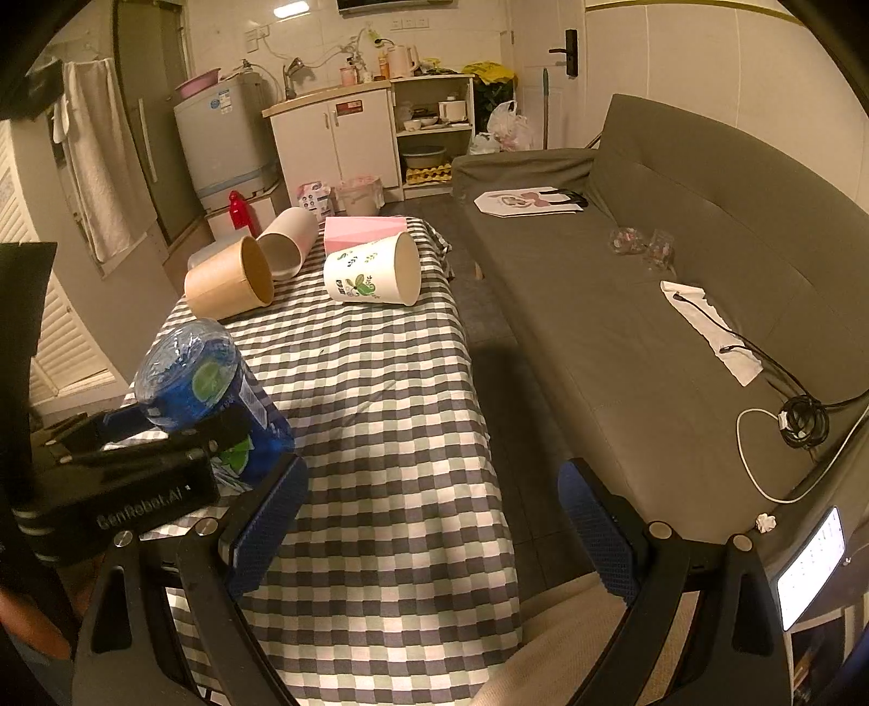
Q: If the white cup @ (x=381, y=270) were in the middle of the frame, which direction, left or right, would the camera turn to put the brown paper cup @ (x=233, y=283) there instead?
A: left
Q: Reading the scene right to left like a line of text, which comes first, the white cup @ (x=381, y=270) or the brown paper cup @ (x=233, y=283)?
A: the white cup
